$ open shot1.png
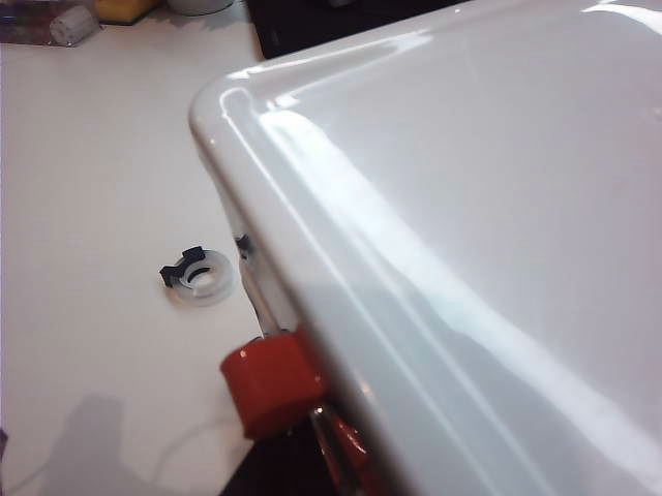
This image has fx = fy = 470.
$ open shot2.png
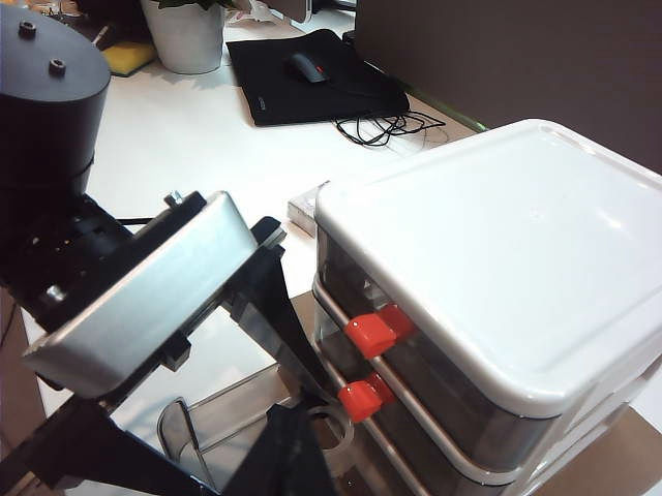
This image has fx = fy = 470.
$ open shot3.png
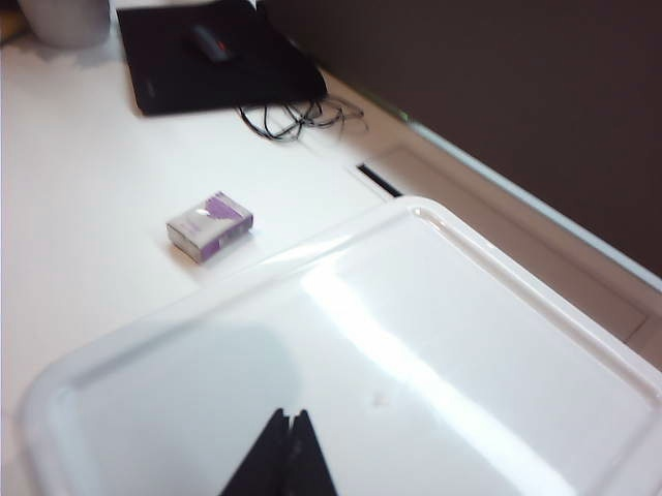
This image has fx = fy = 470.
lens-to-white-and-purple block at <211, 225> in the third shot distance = 19 inches
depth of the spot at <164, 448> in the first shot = 12 inches
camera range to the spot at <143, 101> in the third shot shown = 27 inches
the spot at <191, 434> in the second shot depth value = 10 inches
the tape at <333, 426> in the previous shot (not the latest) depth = 11 inches
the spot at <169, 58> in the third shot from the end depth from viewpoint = 28 inches
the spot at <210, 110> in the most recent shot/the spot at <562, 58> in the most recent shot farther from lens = The spot at <210, 110> in the most recent shot
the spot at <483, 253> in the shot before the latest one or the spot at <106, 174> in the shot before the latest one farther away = The spot at <106, 174> in the shot before the latest one
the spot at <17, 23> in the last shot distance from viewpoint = 31 inches
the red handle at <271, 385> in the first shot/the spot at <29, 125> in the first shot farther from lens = The spot at <29, 125> in the first shot
